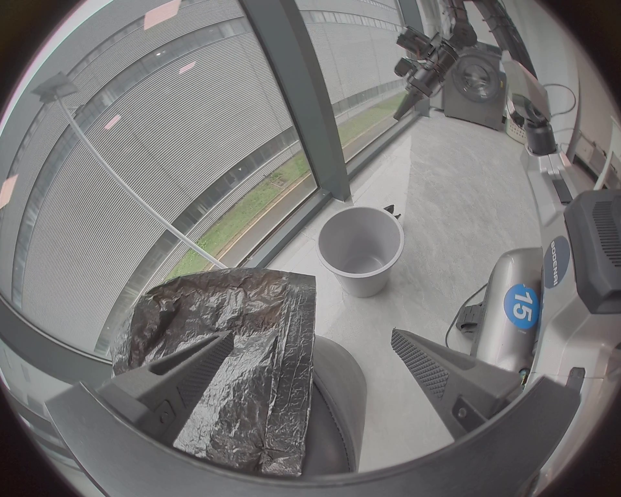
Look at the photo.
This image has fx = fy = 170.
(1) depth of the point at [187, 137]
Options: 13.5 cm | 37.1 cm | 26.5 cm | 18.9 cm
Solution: 37.1 cm
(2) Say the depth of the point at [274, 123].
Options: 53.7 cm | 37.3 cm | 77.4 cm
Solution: 53.7 cm
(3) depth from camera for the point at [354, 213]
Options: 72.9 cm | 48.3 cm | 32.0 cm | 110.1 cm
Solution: 48.3 cm
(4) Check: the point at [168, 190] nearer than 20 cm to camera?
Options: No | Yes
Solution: No
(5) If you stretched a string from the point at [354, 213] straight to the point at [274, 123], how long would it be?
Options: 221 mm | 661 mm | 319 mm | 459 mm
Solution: 459 mm
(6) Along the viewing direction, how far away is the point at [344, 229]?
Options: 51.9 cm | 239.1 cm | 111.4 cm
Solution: 51.9 cm
